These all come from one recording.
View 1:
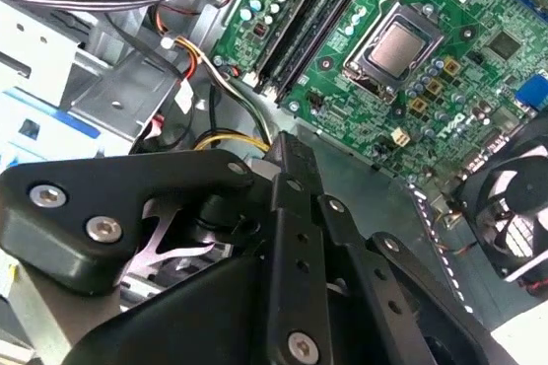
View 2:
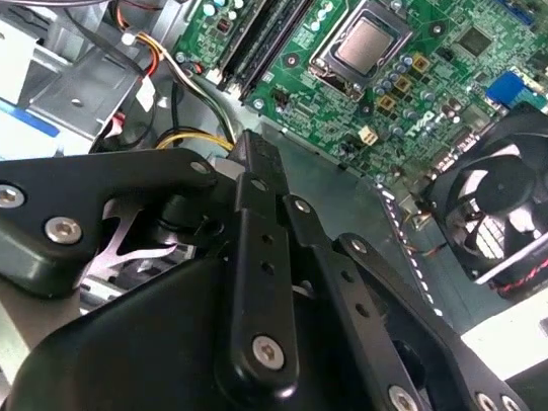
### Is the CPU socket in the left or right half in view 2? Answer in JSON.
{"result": "right"}

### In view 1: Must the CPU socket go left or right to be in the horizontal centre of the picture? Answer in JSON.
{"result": "left"}

